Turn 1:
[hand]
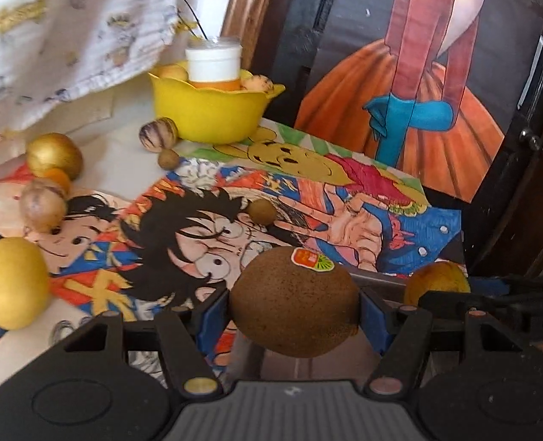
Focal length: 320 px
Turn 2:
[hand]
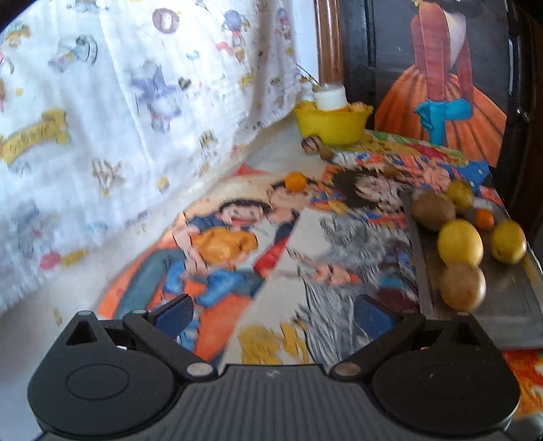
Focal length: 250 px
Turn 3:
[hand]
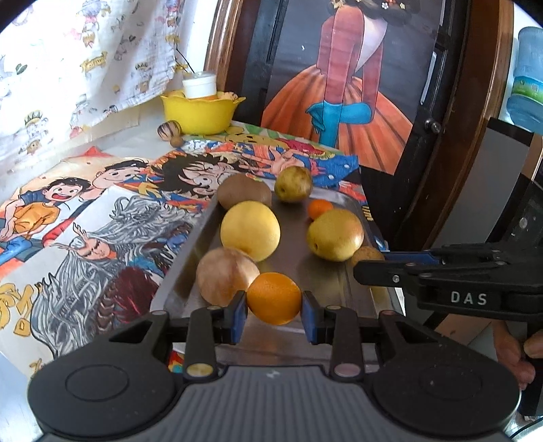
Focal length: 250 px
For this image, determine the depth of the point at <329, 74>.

Around 30.9 inches.

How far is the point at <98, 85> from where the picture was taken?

Around 11.3 inches.

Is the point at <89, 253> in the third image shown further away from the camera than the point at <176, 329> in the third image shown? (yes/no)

Yes.

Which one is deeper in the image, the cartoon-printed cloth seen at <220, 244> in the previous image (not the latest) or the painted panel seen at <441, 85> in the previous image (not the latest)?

The painted panel.

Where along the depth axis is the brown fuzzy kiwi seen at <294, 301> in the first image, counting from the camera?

Around 4.8 inches.

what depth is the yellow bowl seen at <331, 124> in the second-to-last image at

Around 21.3 inches.

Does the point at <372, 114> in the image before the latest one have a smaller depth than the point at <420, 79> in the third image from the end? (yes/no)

No.

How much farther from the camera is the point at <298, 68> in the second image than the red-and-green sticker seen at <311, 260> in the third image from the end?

17.2 inches.

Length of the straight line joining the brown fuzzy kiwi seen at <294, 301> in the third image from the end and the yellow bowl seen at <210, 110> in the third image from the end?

Around 13.9 inches.

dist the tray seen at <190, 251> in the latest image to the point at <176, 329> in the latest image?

Around 5.5 inches.

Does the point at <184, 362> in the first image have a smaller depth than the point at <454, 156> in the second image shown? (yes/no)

Yes.

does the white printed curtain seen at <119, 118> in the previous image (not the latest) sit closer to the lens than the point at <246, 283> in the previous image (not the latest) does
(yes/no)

Yes.

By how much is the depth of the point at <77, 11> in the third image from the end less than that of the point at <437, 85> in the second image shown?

17.1 inches.

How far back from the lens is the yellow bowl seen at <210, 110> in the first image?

Around 16.1 inches.

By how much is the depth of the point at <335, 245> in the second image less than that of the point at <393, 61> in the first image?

16.0 inches.

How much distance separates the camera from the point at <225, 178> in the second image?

Around 17.0 inches.

